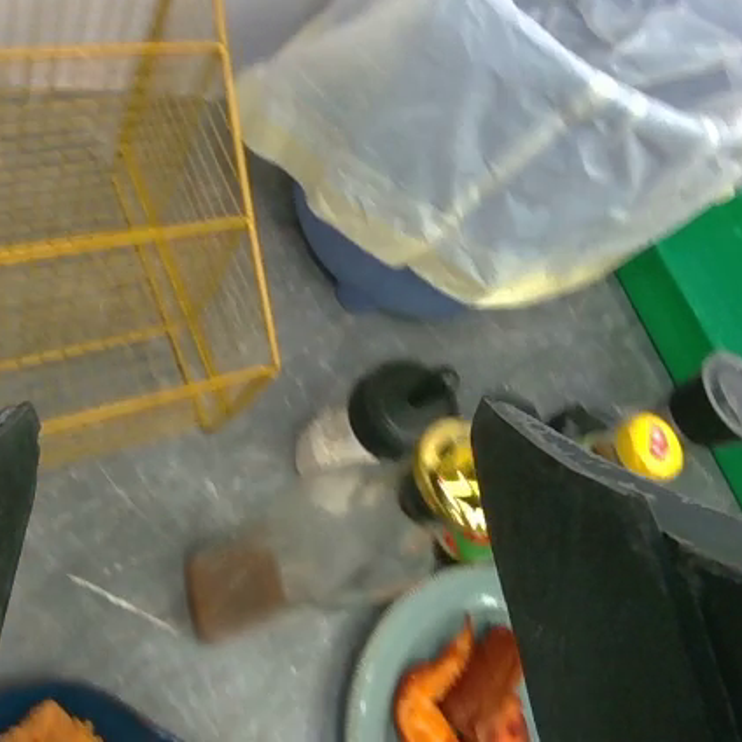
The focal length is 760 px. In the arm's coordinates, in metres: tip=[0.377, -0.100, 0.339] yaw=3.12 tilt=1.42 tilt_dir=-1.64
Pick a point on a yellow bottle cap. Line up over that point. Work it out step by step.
Yellow bottle cap: at (648, 445)
Where the gripper would land: (73, 645)
Error right in the picture ≈ 0.250 m
Error up in the picture ≈ 0.078 m
Picture right, in the arm's axes = (cos(yaw), sin(yaw)) = (cos(3.12), sin(3.12)) = (-1.000, 0.022)
Picture up, in the arm's axes = (-sin(yaw), cos(yaw)) = (-0.022, -1.000)
Move = error right · picture right + error up · picture up = 0.250 · (-1.000, 0.022) + 0.078 · (-0.022, -1.000) = (-0.252, -0.072) m
Target = tip + move = (0.377, -0.100) + (-0.252, -0.072) = (0.125, -0.172) m
Distance to move = √((-0.252)² + (-0.072)²) = 0.262 m
Already lined up (within 0.02 m)? 0.262 ≥ 0.02, so no
